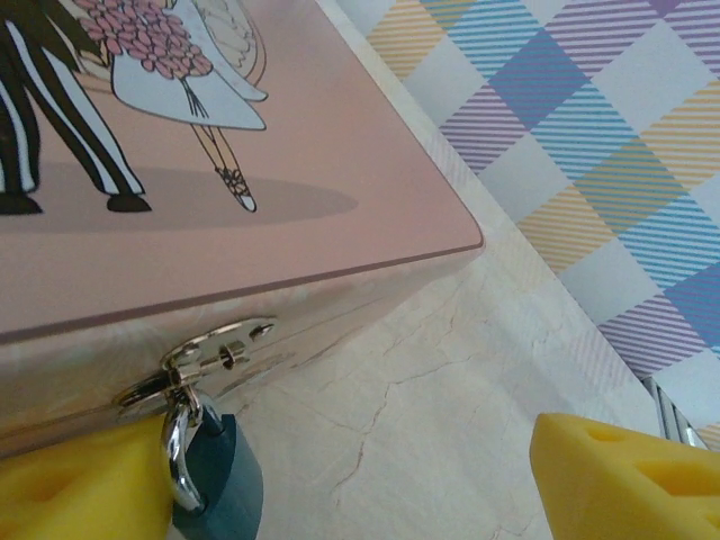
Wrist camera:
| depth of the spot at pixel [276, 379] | 17.2 centimetres |
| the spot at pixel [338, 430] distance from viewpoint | 17.9 centimetres |
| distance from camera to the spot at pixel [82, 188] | 6.8 centimetres |
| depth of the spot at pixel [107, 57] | 8.7 centimetres |
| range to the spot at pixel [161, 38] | 10.2 centimetres |
